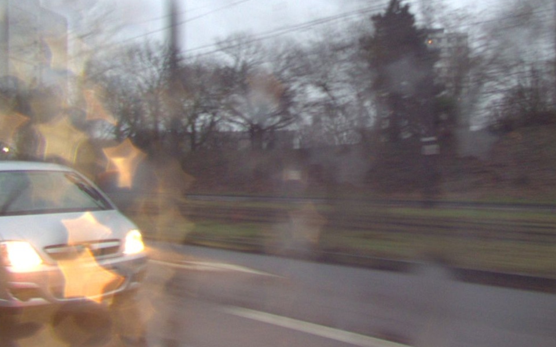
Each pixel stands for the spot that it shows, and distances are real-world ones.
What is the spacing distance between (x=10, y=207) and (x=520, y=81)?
1229 inches

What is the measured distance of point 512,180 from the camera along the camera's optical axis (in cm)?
3248

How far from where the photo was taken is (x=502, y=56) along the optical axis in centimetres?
2767

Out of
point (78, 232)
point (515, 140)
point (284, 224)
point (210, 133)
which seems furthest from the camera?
point (210, 133)

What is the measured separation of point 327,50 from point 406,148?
18.2 m

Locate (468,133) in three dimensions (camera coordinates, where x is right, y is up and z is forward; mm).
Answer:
(13904, 2804, 40986)

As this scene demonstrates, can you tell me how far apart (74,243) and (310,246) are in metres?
4.25

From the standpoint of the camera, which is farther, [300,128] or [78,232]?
[300,128]

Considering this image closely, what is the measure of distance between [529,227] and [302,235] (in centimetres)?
592

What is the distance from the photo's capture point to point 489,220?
16969 mm

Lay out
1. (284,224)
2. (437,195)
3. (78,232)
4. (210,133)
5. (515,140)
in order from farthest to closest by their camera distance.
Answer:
(210,133) → (515,140) → (437,195) → (284,224) → (78,232)

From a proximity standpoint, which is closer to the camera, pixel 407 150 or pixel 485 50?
pixel 485 50

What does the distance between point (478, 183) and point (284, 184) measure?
15.4m

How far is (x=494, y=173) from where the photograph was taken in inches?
1349

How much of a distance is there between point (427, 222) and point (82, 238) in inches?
425

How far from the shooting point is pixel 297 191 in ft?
137

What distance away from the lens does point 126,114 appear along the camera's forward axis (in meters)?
54.8

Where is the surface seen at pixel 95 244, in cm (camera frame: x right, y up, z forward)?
(-220, -83, 726)

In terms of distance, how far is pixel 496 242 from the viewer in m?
10.9

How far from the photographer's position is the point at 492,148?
37.4 m

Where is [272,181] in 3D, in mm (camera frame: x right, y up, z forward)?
(-379, -596, 45693)

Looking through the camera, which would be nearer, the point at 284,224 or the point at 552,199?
the point at 284,224

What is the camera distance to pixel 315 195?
40290 millimetres
